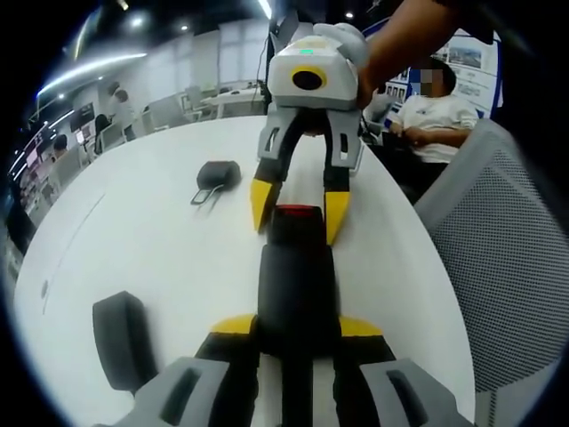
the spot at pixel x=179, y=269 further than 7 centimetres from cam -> yep
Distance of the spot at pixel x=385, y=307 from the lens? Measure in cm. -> About 13.1 centimetres.
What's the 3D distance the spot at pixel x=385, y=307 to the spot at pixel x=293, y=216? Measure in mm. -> I get 109 millimetres.
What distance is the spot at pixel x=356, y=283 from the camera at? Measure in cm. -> Somewhere near 14.7 centimetres.
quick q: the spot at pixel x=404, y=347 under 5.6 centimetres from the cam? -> nope
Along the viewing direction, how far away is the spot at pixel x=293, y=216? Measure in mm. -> Depth: 157 millimetres.
